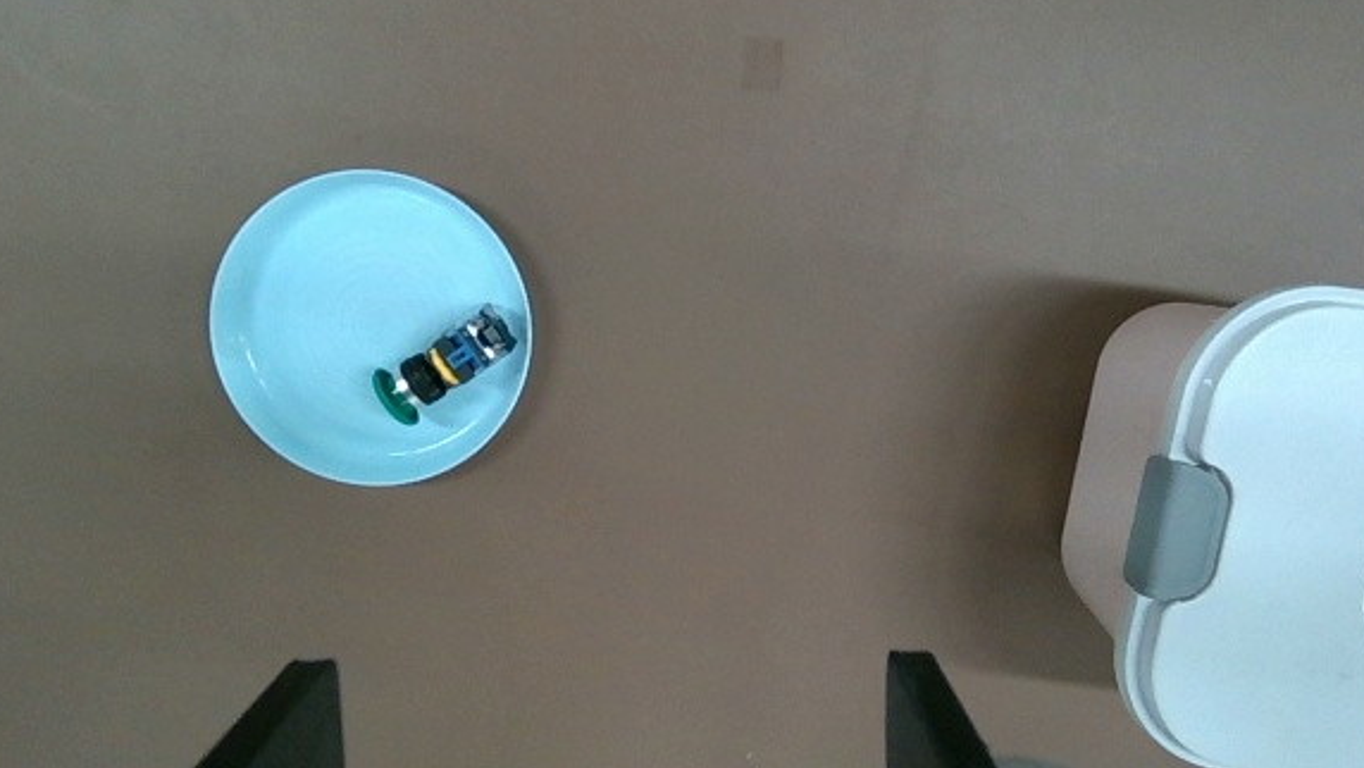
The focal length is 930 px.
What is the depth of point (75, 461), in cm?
55.5
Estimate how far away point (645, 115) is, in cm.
53.2
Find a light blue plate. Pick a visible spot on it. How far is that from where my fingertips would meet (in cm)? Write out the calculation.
Where the fingertips would meet: at (619, 670), depth ≈ 16.4 cm
Light blue plate: at (361, 263), depth ≈ 53.9 cm
Forward = object depth - fingertip depth = 53.9 - 16.4 = 37.5 cm
Right of the fingertips ≈ -17.4 cm
Down from the fingertips ≈ -9.6 cm
Distance = √(forward² + right² + down²) = √(37.5² + (-17.4)² + (-9.6)²) = 42.4 cm
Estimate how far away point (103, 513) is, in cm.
56.0
